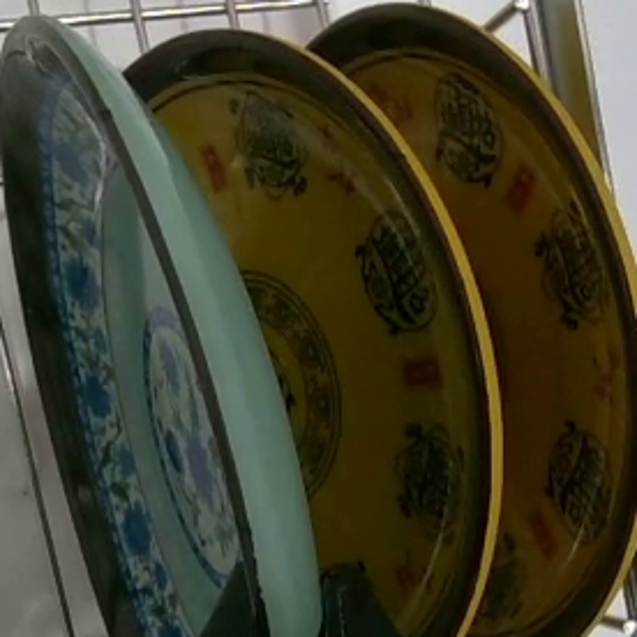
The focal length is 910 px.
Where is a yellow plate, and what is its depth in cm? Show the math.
Pixel: (342, 243)
Endpoints: (243, 33), (474, 612)
Size in pixels = √((474 - 243)² + (612 - 33)²) = 623 px
Physical size ≈ 11.7 cm
Distance from the camera = focal length × physical size / size in pixels = 910 × 11.7 / 623 = 17.1 cm
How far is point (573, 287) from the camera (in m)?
0.17
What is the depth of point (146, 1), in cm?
27.9
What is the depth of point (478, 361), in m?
0.15
